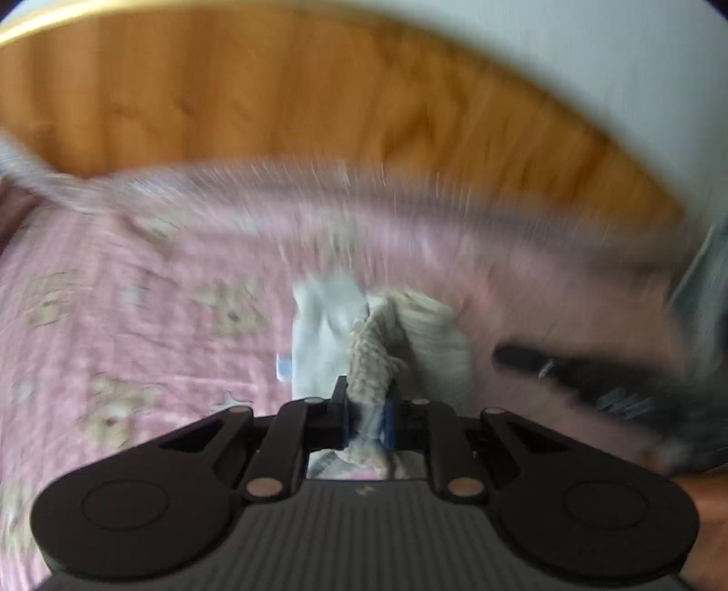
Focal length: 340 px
Query: If I'm looking through this camera, how far away is pixel [505, 41]? Report lengths in inches.
Result: 9.9 in or so.
Query: delta depth pixel [387, 251] vs pixel [198, 437]? Report lengths in inches.
Result: Depth difference is 10.6 in.
Query: How distant is pixel [505, 41] from pixel [281, 396]? Report lengths in inches.
Result: approx 15.9 in
Query: depth from camera for pixel [297, 202]
Report lengths in inches.
Result: Around 13.5 in.
